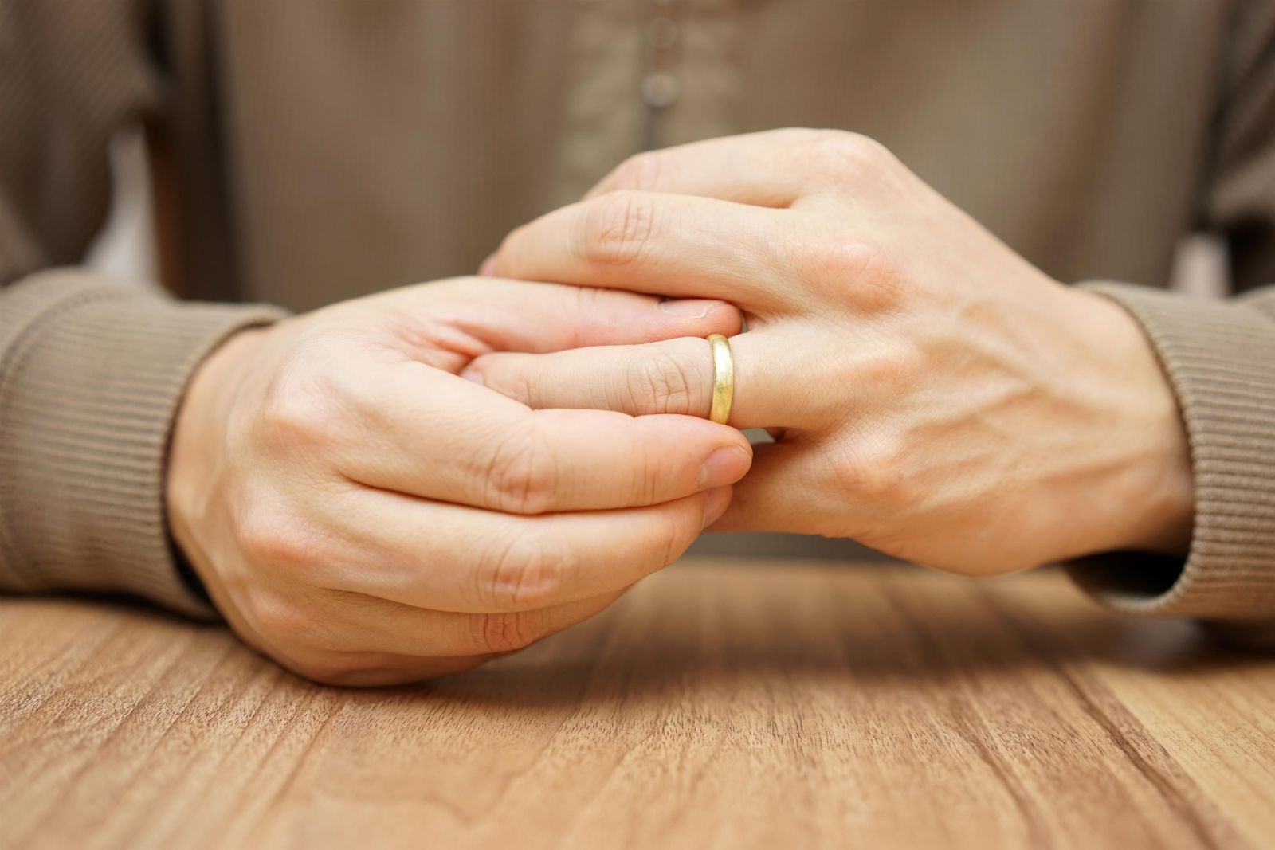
In real life, the gold wedding ring is about 2.0 centimetres long.
Along the camera's viewing axis, the gold wedding ring is 28.8 centimetres out.
